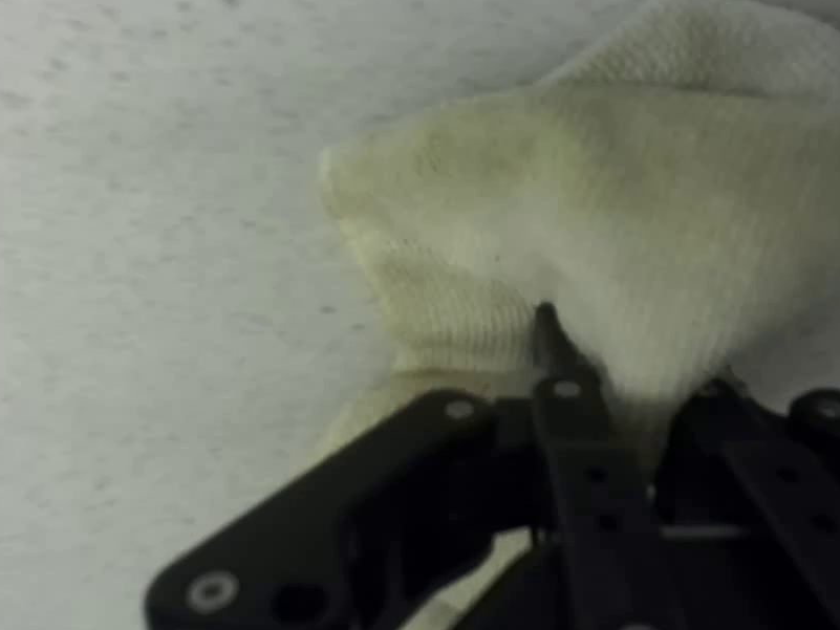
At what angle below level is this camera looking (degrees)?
55
